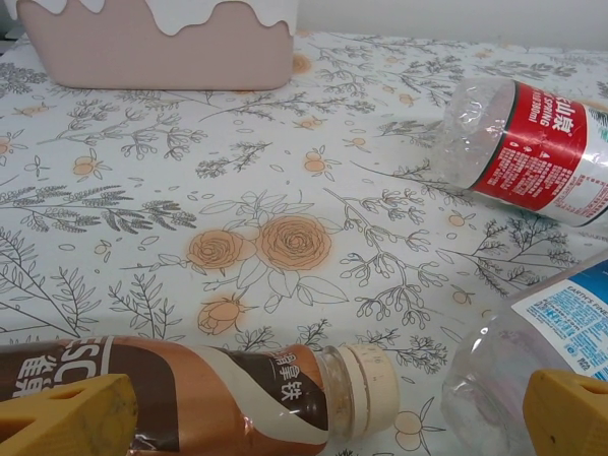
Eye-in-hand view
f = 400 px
For a straight-on approach to the beige bin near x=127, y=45, shift the end effector 0.14 m left and 0.08 m up.
To reach the white cap, the hand has to go right.
From the viewpoint of this photo, the white cap is 0.14 m away.
The depth of the beige bin is 0.27 m.
